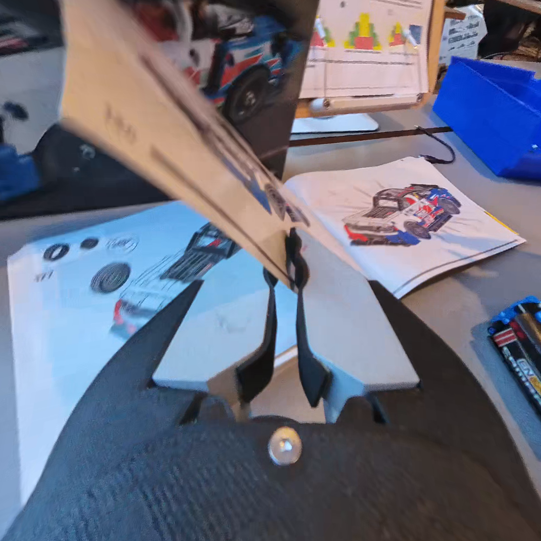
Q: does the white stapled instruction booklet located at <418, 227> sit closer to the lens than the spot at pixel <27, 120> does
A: no
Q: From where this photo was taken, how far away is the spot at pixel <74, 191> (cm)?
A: The spot at pixel <74, 191> sits 26.3 centimetres from the camera.
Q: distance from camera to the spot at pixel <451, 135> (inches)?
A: From where the picture was taken, the spot at pixel <451, 135> is about 20.5 inches away.
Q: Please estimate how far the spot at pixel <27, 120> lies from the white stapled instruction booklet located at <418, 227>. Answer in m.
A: The real-world distance between the spot at pixel <27, 120> and the white stapled instruction booklet located at <418, 227> is approximately 0.379 metres.
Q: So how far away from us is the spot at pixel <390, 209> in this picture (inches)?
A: In camera coordinates, the spot at pixel <390, 209> has a depth of 13.2 inches.
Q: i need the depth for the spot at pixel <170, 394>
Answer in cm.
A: The estimated depth of the spot at pixel <170, 394> from the camera is 6.6 centimetres.
